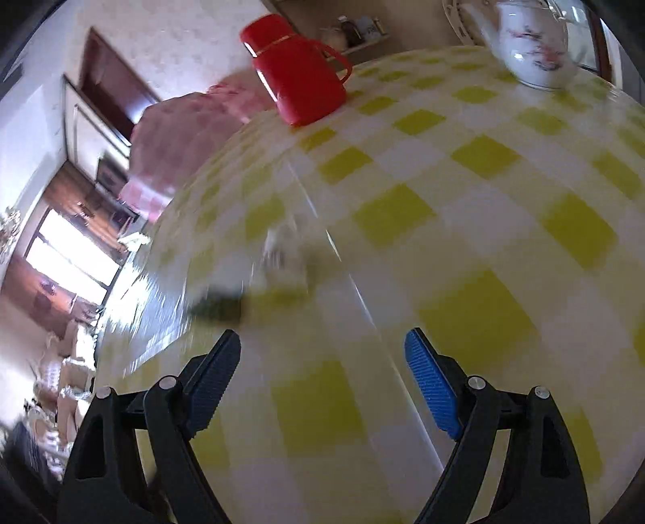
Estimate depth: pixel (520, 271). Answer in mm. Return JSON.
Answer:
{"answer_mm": 120}
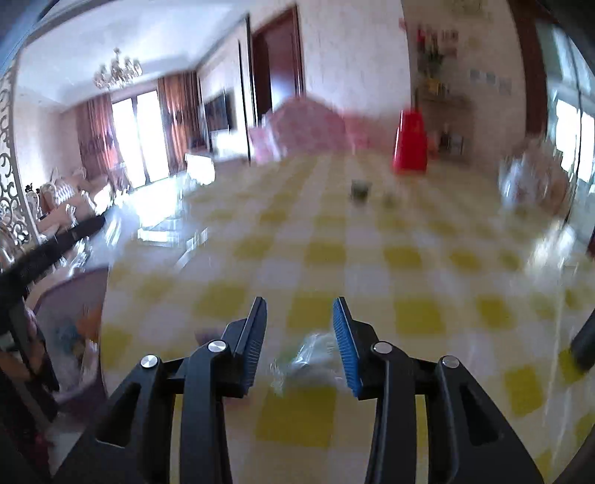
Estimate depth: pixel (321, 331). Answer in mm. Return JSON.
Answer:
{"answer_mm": 217}
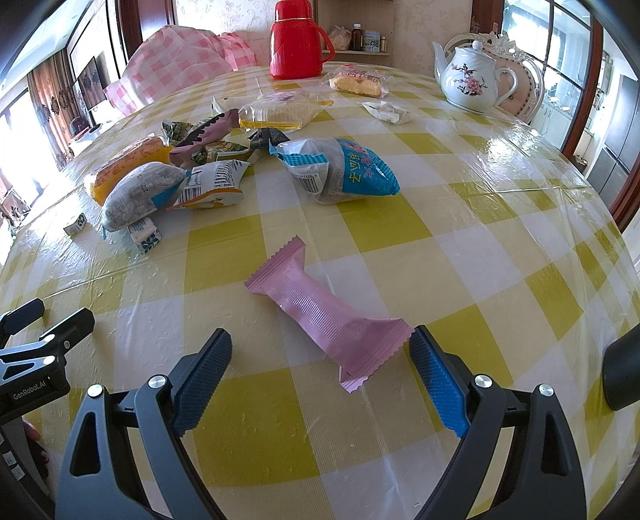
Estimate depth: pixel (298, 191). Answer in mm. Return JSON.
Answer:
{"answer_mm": 190}
